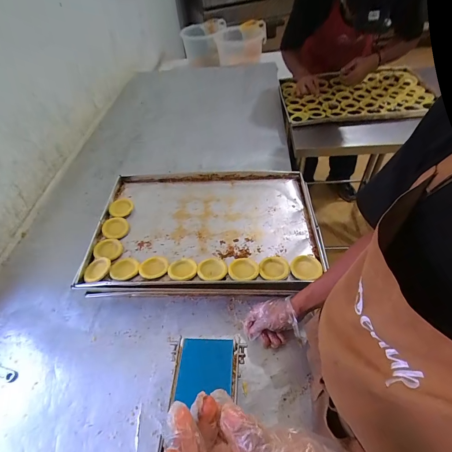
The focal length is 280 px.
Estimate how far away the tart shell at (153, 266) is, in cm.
69.8
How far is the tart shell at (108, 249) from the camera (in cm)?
74.6
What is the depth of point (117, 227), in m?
0.778
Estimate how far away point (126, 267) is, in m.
0.687
